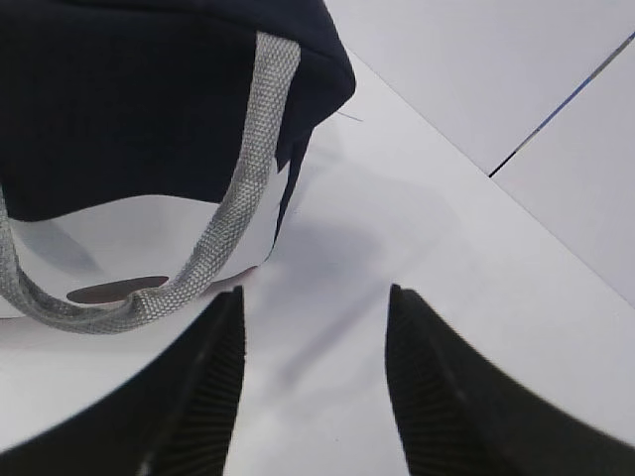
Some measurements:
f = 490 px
Q1. How far to the left or right of where the gripper is pointing is the lunch bag located at 128,99 in mm? No need to be exact. Spell it out.
A1. Seventy-one millimetres left.

Q2. What is the depth gap between the gripper fingertips and the lunch bag located at 128,99, along the approach direction only in mm? No need to be exact. Spell it out.
A2. Ninety-six millimetres.

